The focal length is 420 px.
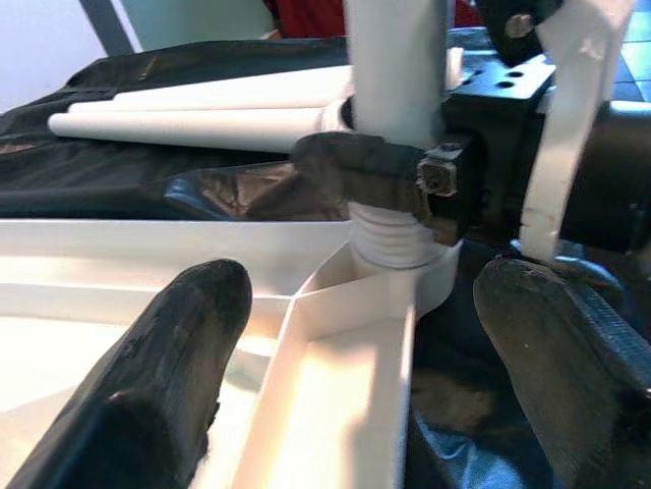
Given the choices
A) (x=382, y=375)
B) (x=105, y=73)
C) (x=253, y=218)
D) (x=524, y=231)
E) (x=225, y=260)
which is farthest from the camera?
(x=105, y=73)

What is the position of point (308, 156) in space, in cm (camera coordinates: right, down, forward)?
(-0.9, -3.5, 16.5)

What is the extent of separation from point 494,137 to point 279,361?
0.111 metres

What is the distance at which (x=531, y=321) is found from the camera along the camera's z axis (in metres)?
0.078

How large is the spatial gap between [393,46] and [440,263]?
97mm

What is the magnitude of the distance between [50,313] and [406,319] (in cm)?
19.2

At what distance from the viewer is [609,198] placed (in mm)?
112

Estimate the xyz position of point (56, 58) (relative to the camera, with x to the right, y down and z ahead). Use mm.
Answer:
(-374, -252, 556)

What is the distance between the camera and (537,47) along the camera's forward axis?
0.110 metres

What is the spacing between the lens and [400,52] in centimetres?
13.6

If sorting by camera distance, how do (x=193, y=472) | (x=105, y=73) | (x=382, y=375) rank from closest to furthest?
(x=193, y=472)
(x=382, y=375)
(x=105, y=73)

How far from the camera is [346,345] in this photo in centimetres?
18.0

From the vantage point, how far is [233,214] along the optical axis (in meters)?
0.266

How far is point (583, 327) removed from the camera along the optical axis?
0.066m

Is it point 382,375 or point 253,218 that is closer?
point 382,375

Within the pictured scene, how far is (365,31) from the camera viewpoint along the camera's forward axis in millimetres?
138

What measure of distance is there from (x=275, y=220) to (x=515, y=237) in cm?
16.2

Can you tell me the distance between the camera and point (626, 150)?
109 mm

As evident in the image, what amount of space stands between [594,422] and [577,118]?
78 millimetres

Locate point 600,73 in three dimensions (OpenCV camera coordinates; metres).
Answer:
(0.066, -0.042, 0.101)

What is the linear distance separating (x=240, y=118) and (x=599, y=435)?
28.6 cm

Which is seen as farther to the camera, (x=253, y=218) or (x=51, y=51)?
(x=51, y=51)

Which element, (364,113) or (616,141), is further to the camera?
(364,113)
